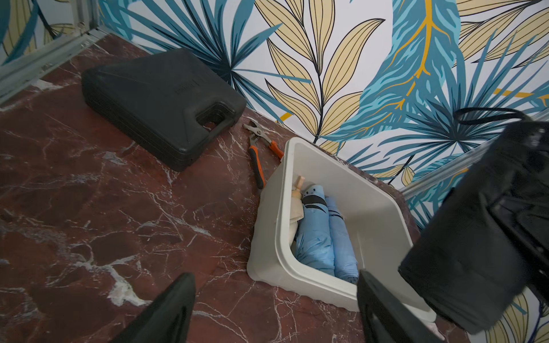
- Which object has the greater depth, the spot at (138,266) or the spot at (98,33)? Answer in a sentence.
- That would be the spot at (98,33).
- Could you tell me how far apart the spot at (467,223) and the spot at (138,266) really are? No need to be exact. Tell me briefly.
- Estimated: 35 cm.
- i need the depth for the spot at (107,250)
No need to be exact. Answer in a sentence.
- It's about 24 cm away.
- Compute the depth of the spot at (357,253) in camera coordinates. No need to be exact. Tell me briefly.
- Depth: 44 cm.
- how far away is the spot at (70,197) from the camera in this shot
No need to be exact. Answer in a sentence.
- It's roughly 25 cm from the lens.
